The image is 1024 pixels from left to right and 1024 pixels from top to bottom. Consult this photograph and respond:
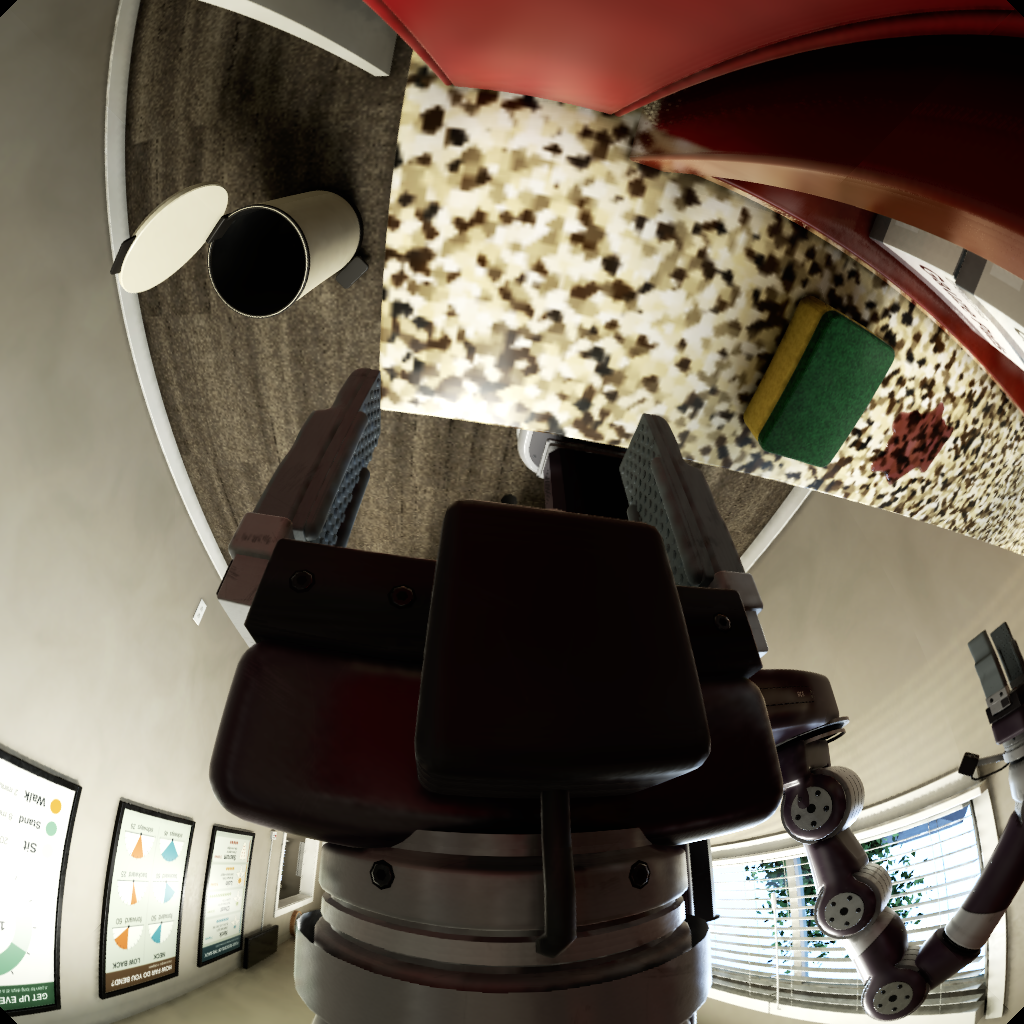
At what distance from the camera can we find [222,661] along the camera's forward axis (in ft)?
6.20

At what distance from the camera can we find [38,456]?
650mm

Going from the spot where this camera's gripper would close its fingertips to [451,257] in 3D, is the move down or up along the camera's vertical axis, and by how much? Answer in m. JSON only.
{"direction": "up", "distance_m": 0.091}

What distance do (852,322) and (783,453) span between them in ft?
0.30

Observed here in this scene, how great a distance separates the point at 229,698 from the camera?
50 millimetres

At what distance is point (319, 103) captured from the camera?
0.63 metres

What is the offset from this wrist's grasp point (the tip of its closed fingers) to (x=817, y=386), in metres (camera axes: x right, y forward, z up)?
(0.171, 0.035, 0.036)

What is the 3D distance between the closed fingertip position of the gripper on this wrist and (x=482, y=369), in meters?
0.09

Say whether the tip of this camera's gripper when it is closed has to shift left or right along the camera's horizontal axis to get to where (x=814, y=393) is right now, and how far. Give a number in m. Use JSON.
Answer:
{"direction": "right", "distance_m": 0.171}

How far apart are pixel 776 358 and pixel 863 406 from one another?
0.216ft

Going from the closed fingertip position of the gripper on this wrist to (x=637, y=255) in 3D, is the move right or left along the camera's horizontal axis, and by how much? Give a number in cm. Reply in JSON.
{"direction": "right", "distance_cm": 6.3}

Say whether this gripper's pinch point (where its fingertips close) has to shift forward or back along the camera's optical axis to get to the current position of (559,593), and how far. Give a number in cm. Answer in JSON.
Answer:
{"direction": "back", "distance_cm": 10.6}

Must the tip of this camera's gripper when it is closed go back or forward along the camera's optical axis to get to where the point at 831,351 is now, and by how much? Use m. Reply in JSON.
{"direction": "forward", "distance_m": 0.019}

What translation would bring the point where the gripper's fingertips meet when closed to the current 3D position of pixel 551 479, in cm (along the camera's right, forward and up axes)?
(9.5, 86.1, 4.3)

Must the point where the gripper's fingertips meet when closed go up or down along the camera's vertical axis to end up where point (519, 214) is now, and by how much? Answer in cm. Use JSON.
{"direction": "up", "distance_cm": 10.6}

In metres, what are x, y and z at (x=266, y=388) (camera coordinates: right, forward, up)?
(-0.812, 1.220, 0.408)

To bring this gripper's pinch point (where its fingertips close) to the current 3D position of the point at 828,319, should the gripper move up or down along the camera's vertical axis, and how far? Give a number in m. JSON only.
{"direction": "up", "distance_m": 0.065}

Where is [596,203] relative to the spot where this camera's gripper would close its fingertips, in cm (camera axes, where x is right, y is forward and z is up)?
(4.1, 0.8, 11.1)

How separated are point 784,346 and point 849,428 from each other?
70 mm

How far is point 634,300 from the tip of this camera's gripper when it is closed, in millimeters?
108
